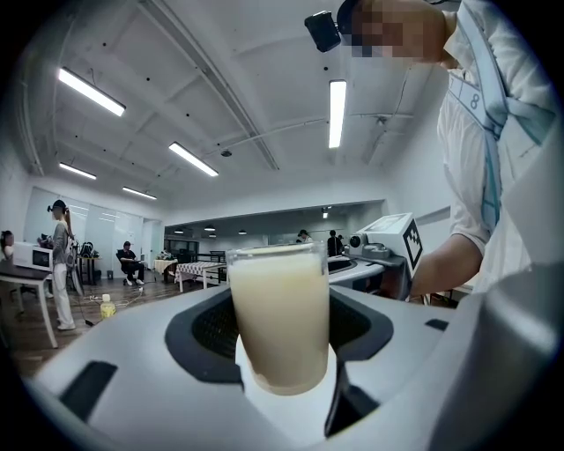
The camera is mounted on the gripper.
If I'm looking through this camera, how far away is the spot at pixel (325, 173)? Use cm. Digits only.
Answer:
340.5
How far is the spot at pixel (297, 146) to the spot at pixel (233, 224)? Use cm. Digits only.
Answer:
371.5
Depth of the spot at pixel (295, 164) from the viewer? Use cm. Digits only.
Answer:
358.3
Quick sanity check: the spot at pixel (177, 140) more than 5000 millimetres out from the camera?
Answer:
nope
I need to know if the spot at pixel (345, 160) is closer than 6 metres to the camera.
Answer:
yep
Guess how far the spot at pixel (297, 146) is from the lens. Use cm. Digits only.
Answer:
293.1
